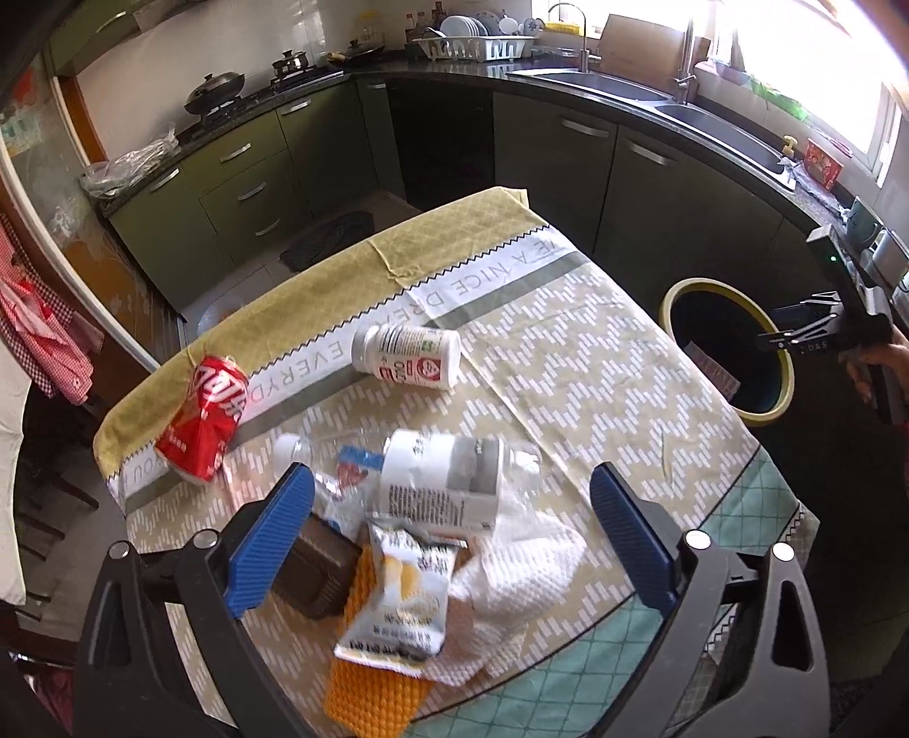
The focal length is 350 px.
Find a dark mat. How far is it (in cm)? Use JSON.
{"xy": [330, 239], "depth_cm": 157.7}
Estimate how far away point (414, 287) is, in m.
0.35
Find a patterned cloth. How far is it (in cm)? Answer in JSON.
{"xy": [597, 364], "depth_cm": 28.7}
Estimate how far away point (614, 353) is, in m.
0.29
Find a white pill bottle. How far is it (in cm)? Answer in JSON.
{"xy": [407, 355], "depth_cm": 25.6}
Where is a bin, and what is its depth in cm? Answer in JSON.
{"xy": [682, 290], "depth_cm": 39.1}
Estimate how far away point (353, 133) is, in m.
1.33
